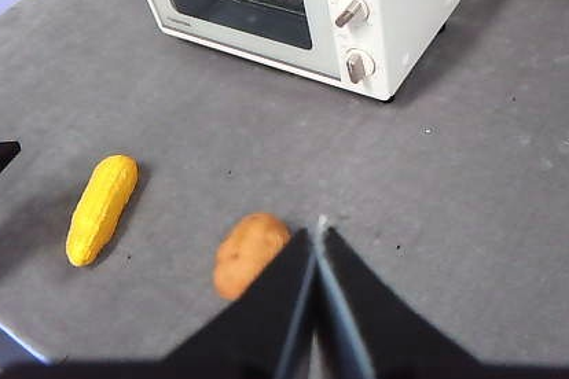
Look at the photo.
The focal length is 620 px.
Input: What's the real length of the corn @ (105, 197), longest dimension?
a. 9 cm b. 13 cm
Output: b
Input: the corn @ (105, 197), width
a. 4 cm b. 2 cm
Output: a
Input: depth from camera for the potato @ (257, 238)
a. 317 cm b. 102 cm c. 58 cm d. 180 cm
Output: c
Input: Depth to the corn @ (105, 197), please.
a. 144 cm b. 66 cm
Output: b
